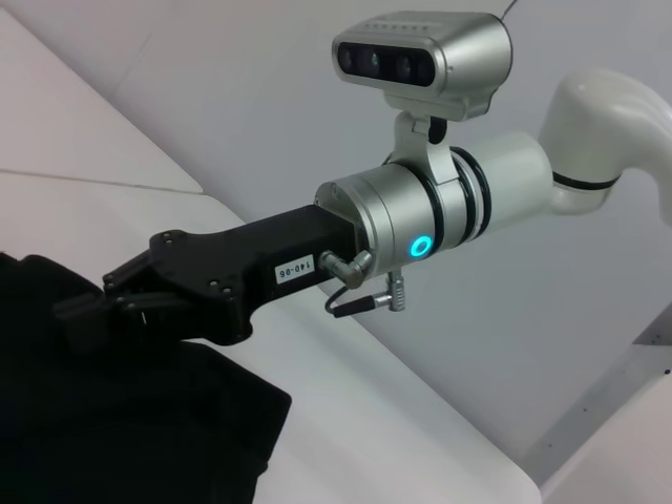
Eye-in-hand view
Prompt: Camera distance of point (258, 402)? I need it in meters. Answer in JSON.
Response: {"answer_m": 0.457}

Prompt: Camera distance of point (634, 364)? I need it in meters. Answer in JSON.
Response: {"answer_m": 1.977}

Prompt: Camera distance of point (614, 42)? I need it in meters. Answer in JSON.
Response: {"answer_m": 0.756}

